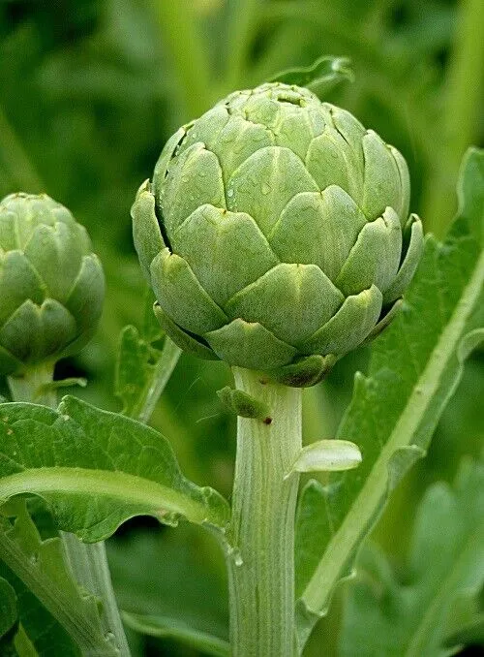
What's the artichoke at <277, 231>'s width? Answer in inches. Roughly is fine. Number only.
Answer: 4
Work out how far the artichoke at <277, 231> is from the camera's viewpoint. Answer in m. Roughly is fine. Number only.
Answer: 0.60
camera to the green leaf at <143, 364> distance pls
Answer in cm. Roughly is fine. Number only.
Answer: 71
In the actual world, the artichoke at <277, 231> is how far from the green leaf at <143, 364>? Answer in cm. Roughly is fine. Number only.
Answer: 13
